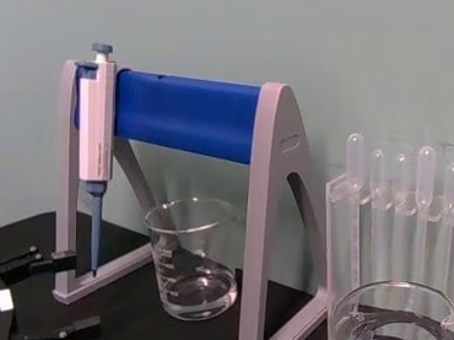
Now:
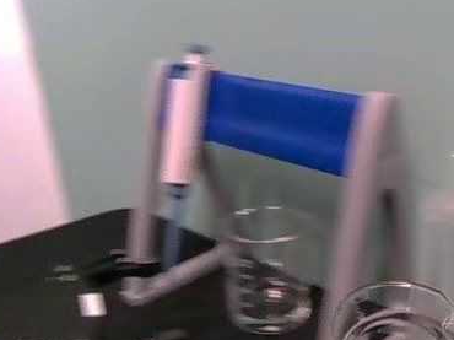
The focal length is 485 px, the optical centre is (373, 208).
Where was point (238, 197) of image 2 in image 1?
[165, 191]
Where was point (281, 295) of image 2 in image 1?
[207, 281]
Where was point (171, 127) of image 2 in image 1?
[83, 125]
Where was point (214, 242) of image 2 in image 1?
[147, 238]
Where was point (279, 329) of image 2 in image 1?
[208, 314]
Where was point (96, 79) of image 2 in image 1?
[11, 80]
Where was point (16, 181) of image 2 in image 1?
out of view
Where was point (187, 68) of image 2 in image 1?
[93, 67]
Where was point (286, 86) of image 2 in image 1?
[192, 81]
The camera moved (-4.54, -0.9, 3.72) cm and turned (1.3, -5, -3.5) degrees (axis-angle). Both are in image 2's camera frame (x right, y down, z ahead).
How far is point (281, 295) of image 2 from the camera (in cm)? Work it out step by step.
Match in image 1: (207, 281)
Lens distortion: small
With the camera's turn undone = (207, 281) rotated by (-1.3, 5, 3.5) degrees = (248, 281)
Shift in x = 248 − 281 = -33 px
Pixels from centre = 248 − 373 = -125 px
Depth = (focal length × move right − pixels from centre × move ahead) / shift = (485 × (-4.54) − (-125) × 3.72) / (-33) = (-2201.9 − (-465)) / (-33) = -1736.9 / (-33) = 52.6 cm
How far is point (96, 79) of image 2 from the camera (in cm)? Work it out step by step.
Match in image 1: (11, 80)
Lens distortion: too large to triangulate
Depth ≈ 77.0 cm
